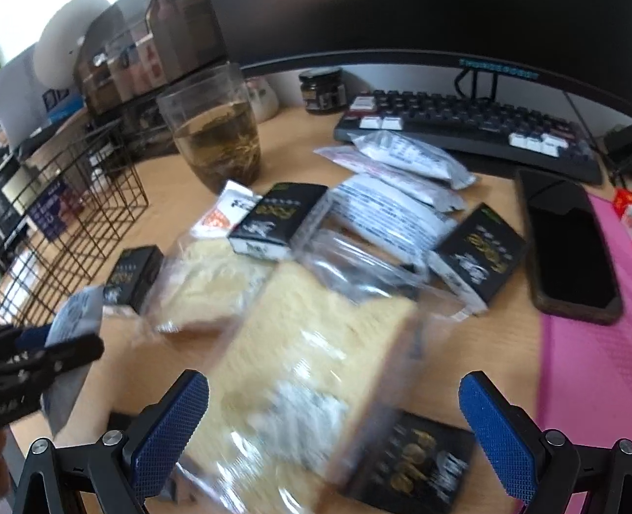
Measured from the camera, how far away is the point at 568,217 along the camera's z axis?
176mm

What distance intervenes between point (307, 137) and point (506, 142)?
23.4cm

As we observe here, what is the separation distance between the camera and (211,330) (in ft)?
0.58

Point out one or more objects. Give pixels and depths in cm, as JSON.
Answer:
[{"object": "bagged bread slice", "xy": [305, 373], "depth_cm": 11.5}, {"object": "phone", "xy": [569, 245], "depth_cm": 16.0}, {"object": "keyboard", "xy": [471, 128], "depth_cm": 26.8}]

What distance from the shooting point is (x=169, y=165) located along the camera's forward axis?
41.0cm

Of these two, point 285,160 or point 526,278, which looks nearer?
point 526,278

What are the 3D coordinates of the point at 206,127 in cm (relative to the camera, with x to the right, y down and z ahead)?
(-9.7, -11.6, 23.9)

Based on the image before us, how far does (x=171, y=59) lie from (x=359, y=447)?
0.47 meters

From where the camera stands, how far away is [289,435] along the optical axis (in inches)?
3.93

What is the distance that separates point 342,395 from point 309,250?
95 mm

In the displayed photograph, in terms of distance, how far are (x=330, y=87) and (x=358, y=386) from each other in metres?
0.40

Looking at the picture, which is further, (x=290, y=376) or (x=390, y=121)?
(x=390, y=121)

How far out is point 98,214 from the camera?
1.221ft

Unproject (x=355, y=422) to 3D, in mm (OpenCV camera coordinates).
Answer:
(14, 60, 98)

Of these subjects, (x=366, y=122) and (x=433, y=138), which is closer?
(x=433, y=138)

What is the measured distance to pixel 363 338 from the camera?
4.65 inches

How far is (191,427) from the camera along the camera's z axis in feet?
0.28

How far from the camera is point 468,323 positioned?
158mm
